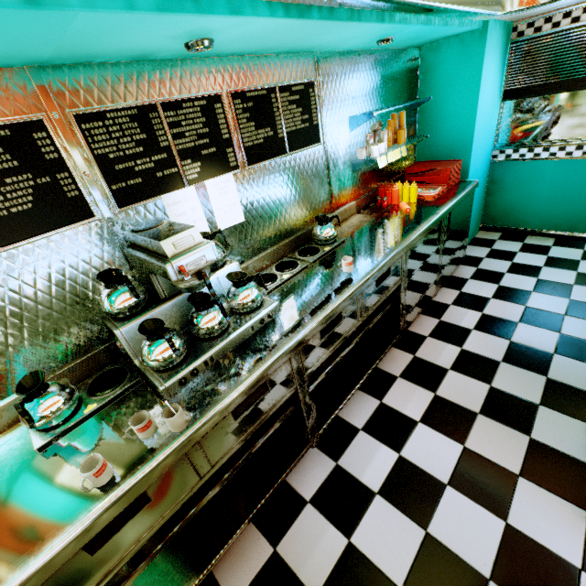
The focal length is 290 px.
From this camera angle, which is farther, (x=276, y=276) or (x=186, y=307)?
(x=276, y=276)

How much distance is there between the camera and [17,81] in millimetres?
1276

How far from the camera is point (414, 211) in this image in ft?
10.3

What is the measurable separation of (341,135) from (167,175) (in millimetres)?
1859

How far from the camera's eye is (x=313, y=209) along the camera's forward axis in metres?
2.88

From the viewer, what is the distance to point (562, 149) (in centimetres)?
386

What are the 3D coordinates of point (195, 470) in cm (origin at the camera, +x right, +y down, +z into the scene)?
(-48, 88, 145)

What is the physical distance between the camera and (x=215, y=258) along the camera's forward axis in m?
1.51

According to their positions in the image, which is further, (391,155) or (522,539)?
(391,155)

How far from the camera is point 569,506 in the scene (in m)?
1.77

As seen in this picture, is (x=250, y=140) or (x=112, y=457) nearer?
(x=112, y=457)

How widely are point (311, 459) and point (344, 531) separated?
0.51m

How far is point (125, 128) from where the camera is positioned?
5.24ft

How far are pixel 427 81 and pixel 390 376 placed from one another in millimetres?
3611

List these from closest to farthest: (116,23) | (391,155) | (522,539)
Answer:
1. (116,23)
2. (522,539)
3. (391,155)

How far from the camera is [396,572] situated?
1.66 metres

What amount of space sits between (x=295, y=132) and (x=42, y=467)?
8.78ft

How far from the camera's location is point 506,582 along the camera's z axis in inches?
61.1

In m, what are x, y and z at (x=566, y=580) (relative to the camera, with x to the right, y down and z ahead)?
(1.42, 1.49, 1.52)

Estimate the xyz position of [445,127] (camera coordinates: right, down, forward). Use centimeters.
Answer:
(195, -212, 375)

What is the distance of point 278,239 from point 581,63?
4.15 meters

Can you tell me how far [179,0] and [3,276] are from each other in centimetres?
142

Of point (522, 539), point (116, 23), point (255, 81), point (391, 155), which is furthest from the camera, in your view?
point (391, 155)
